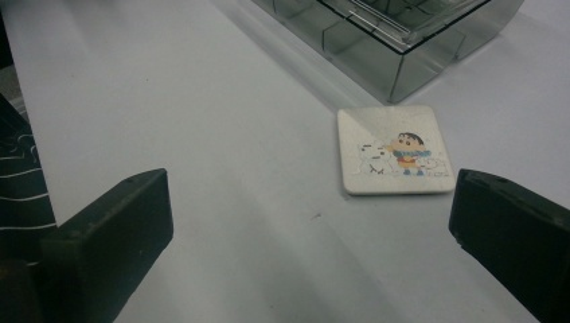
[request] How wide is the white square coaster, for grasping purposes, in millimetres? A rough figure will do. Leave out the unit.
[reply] 57
